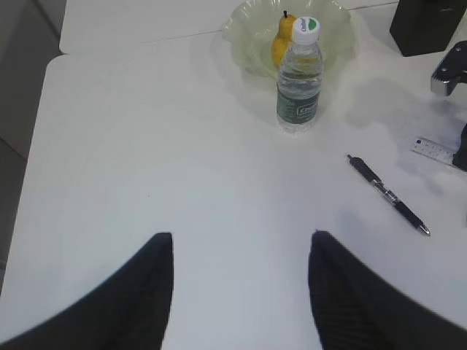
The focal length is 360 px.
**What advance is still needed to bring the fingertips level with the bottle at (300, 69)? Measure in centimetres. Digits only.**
36

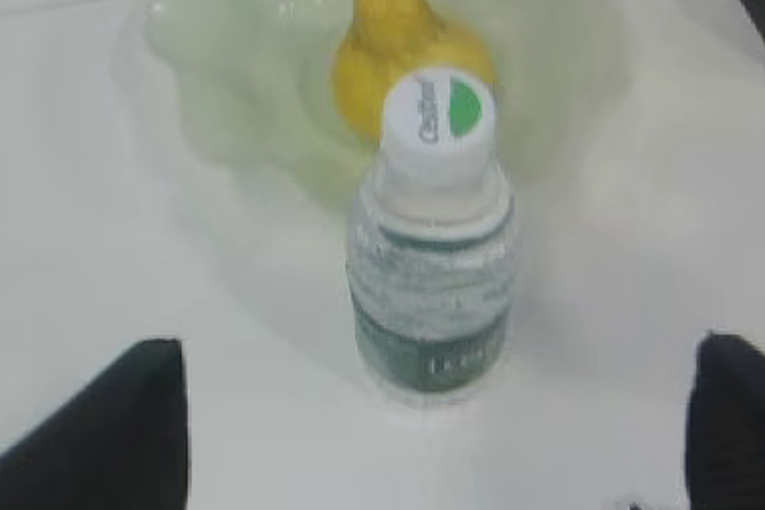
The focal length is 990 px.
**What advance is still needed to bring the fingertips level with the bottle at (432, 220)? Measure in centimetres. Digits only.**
16

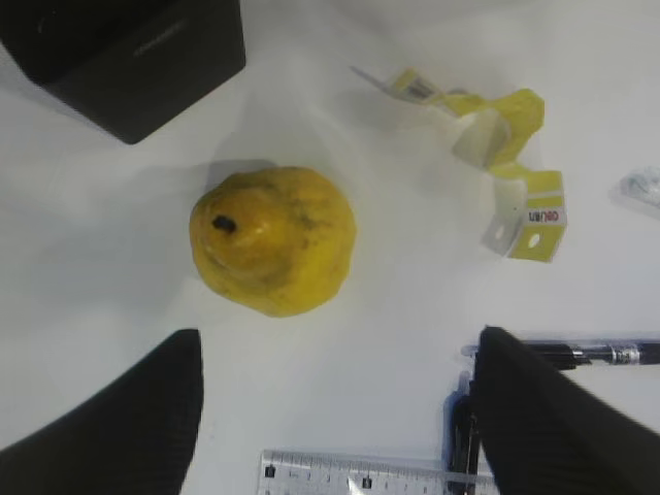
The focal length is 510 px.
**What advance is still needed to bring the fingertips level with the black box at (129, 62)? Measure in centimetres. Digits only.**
8

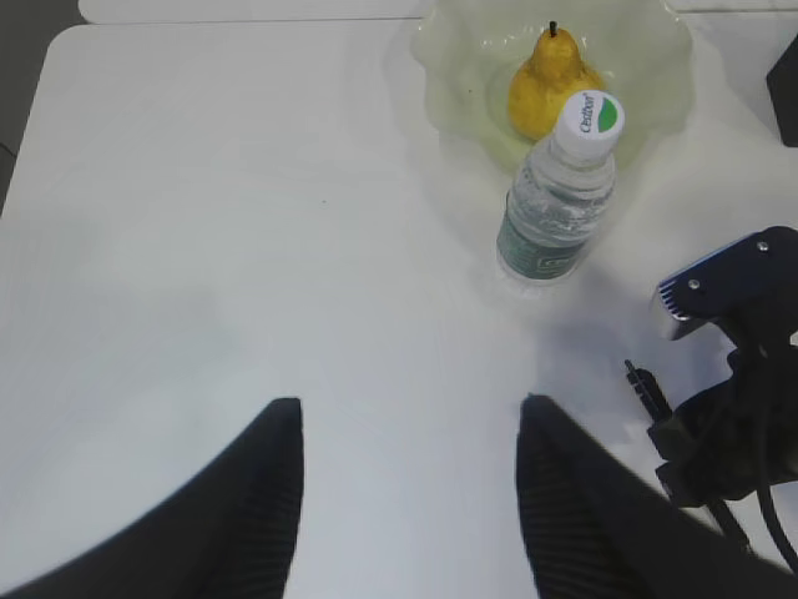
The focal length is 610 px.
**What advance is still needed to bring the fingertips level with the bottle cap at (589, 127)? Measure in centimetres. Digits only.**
21

